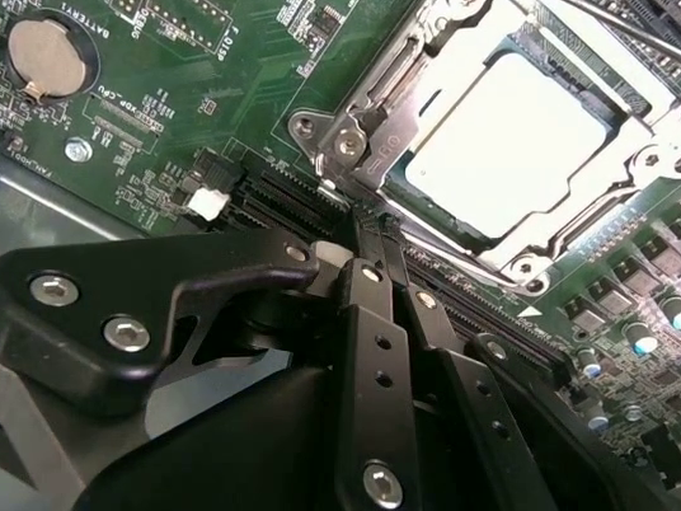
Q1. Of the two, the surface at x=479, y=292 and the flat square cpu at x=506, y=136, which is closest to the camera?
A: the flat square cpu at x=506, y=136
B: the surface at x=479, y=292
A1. A

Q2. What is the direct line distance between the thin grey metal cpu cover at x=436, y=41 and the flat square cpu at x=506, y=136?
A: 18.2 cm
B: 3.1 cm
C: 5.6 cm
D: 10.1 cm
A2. B

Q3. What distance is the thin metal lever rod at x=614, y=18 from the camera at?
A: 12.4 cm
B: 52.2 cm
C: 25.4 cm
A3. A

